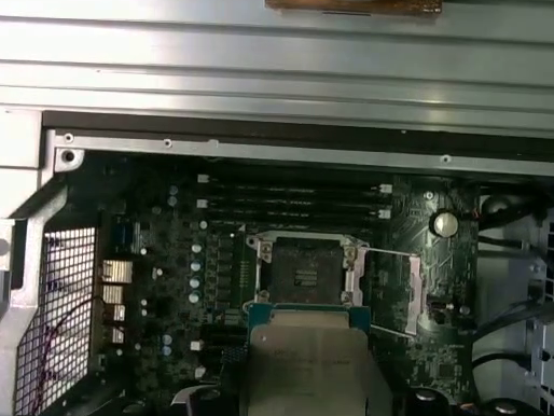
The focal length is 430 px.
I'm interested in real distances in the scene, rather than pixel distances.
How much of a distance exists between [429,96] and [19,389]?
1.204 ft

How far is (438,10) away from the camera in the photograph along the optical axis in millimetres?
367

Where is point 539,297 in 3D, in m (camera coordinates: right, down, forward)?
(0.227, 0.078, 0.366)

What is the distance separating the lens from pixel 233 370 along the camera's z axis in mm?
136

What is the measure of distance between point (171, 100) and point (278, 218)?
5.69 inches

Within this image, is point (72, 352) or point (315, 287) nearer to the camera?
point (72, 352)

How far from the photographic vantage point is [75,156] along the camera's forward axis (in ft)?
0.704

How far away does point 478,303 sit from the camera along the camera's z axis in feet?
1.204

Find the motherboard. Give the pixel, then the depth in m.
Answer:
[189, 257], 0.359 m

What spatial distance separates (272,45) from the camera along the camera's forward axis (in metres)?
0.382

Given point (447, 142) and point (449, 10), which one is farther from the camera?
point (449, 10)

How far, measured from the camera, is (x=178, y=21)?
383 millimetres

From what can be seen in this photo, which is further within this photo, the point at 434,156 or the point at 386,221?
the point at 386,221

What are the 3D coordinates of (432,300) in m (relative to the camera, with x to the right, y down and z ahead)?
(0.129, 0.076, 0.355)

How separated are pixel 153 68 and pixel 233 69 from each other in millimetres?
72

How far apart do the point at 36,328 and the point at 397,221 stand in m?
0.266

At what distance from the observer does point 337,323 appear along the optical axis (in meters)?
0.155

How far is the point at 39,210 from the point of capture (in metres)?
0.227
